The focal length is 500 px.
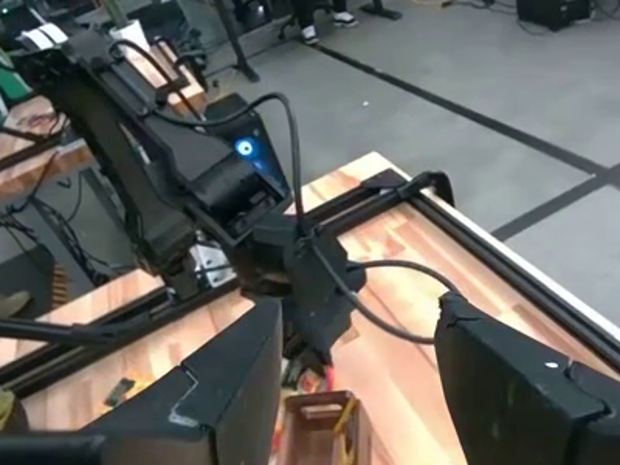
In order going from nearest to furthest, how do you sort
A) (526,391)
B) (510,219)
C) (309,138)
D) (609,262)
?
(526,391) → (609,262) → (510,219) → (309,138)

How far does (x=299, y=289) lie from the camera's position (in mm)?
447

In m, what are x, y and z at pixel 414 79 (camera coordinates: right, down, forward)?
(0.705, -1.026, 3.399)

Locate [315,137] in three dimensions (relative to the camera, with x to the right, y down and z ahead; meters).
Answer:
(0.036, -0.601, 3.206)

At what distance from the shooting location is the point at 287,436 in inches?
19.40

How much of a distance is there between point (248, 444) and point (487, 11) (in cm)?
454.6

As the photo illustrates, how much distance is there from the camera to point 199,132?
0.492m

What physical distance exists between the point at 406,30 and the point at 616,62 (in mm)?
1957

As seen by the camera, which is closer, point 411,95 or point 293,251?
point 293,251

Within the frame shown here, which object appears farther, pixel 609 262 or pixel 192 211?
pixel 609 262

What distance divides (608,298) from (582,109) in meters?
1.285

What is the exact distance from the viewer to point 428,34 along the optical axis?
4.020 m

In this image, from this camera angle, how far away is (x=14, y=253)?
301.3cm

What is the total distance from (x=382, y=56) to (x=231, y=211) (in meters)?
3.813

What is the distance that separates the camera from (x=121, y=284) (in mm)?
881

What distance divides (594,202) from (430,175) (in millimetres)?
1463

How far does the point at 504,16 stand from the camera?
3.794m

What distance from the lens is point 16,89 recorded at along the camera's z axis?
8.028ft

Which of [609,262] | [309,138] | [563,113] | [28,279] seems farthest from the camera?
[309,138]

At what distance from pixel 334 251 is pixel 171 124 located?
19.6 centimetres

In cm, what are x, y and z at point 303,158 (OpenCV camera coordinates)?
(-4.0, -43.7, 302.1)

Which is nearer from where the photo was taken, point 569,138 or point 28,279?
point 569,138

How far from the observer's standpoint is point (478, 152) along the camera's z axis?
247.2cm
